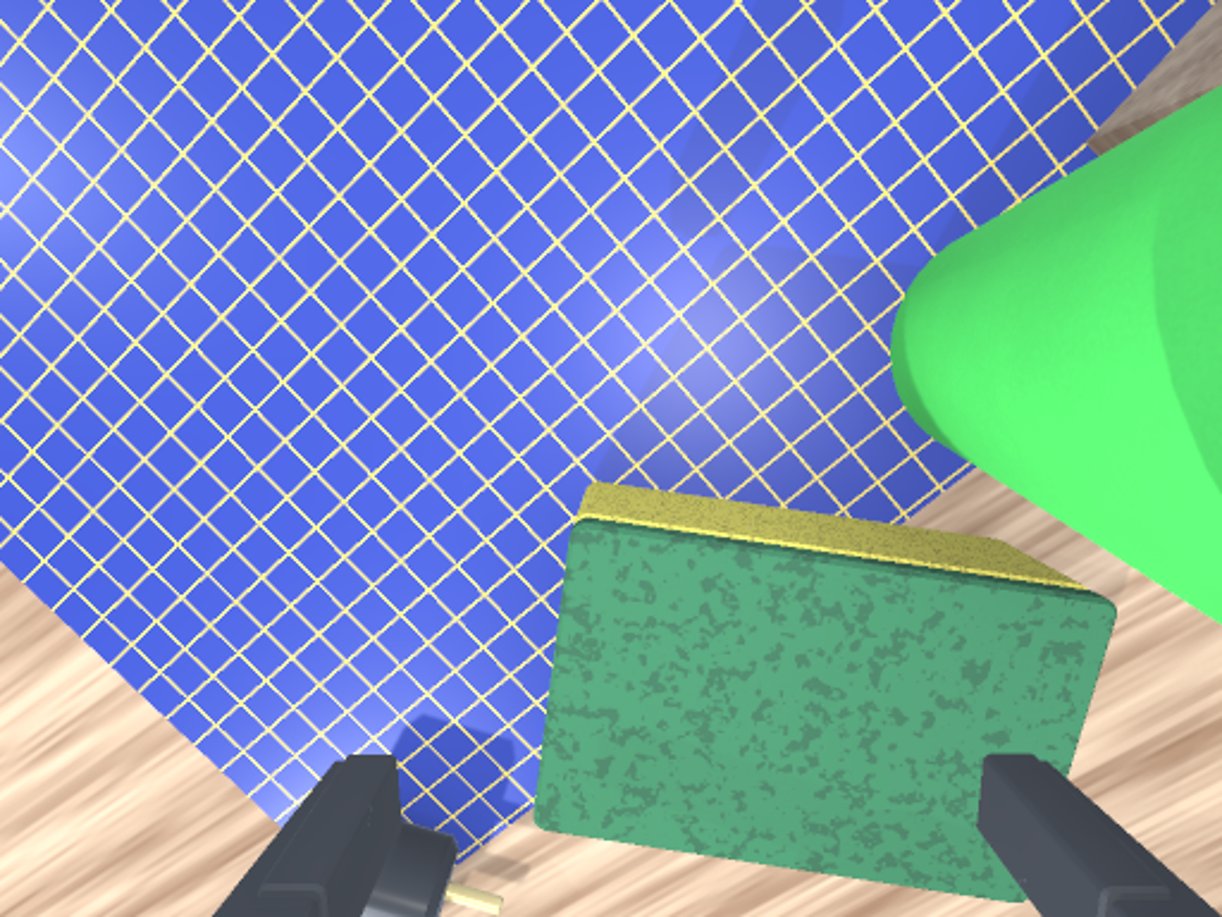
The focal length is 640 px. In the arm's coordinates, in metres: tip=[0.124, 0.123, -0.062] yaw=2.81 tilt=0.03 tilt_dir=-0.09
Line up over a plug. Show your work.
Plug: pixel (423, 877)
Where the gripper would land: (676, 695)
Error right in the image ≈ -0.065 m
Error up in the image ≈ -0.065 m
Image right, in the arm's axes = (cos(yaw), sin(yaw)) = (cos(2.81), sin(2.81)) = (-0.946, 0.326)
Image up, in the arm's axes = (-sin(yaw), cos(yaw)) = (-0.326, -0.946)
Move = error right × image right + error up × image up = -0.065 × (-0.946, 0.326) + (-0.065) × (-0.326, -0.946) = (0.083, 0.040) m
Goal = tip + move = (0.124, 0.123) + (0.083, 0.040) = (0.207, 0.163) m
Distance to move = √(0.083² + 0.040²) = 0.092 m
Lined up already (within 0.02 m)? 0.092 ≥ 0.02, so no
